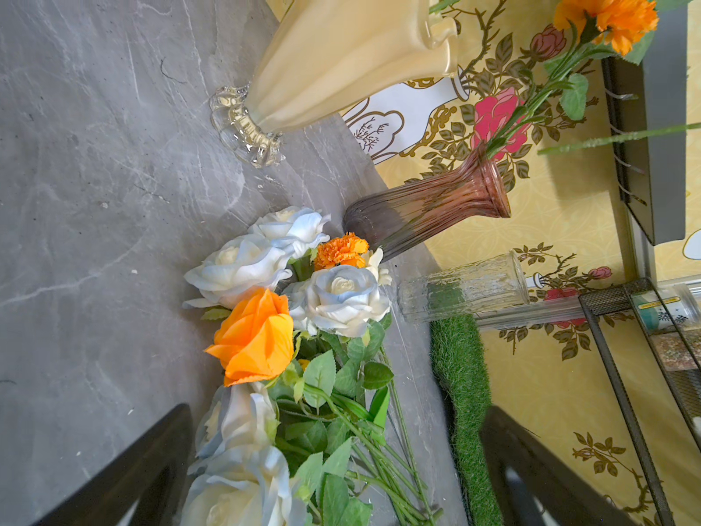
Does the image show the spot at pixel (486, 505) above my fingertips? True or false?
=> False.
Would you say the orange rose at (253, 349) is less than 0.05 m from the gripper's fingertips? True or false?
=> false
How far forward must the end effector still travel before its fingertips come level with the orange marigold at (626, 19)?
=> About 23.0 cm, forward only.
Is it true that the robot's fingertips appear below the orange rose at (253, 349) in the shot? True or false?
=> True.
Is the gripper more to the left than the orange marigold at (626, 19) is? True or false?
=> true
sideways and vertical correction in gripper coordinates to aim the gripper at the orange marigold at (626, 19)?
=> Move the gripper 23.8 cm right and 14.1 cm up.
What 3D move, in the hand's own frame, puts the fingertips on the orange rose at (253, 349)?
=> In the gripper frame, the offset from the fingertips to the orange rose at (253, 349) is 5.3 cm left, 5.3 cm down and 8.6 cm forward.
